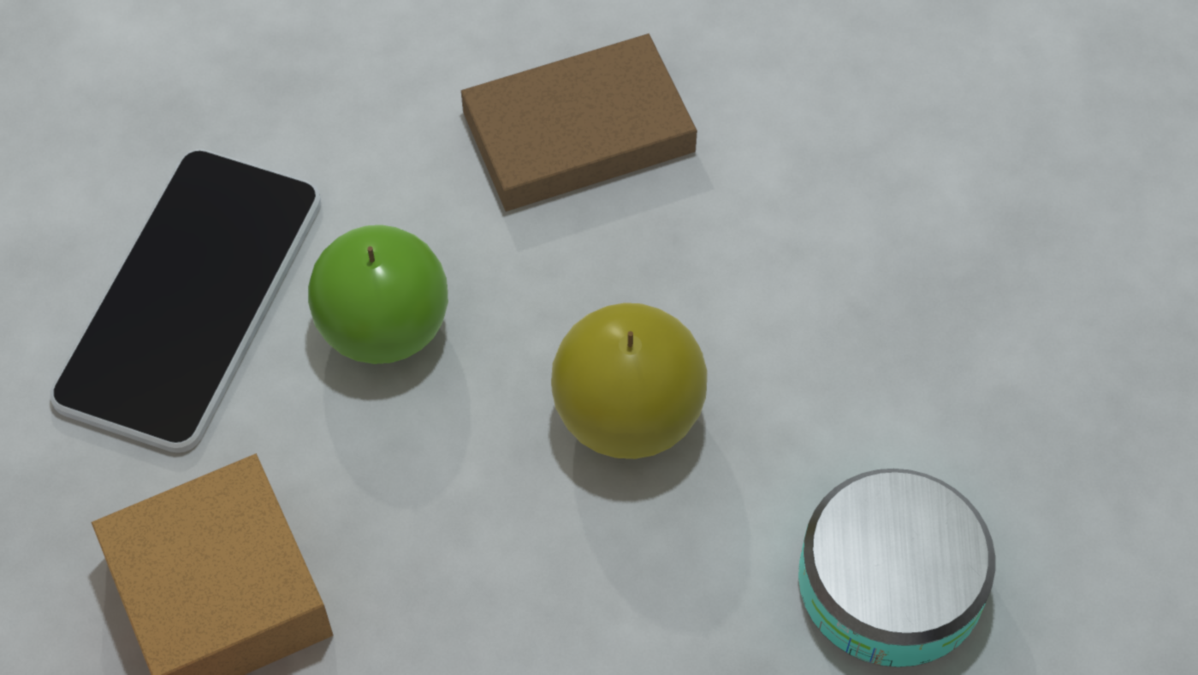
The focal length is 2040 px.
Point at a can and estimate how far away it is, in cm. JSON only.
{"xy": [896, 567], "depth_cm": 89.7}
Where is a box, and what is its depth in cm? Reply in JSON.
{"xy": [578, 122], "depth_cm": 103.5}
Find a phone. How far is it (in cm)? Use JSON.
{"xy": [186, 301], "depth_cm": 99.6}
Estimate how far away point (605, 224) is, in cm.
102.8
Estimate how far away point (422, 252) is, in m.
0.958
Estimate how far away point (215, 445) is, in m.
0.966
